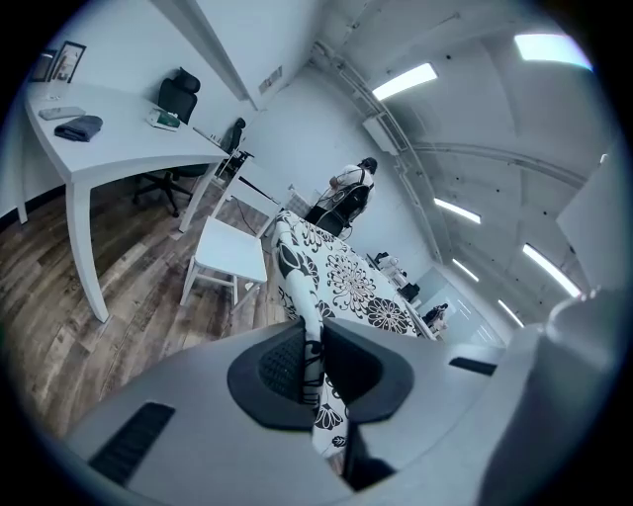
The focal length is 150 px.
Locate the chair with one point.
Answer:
(232, 252)

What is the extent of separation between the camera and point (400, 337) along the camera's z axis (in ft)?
0.235

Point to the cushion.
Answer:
[346, 282]
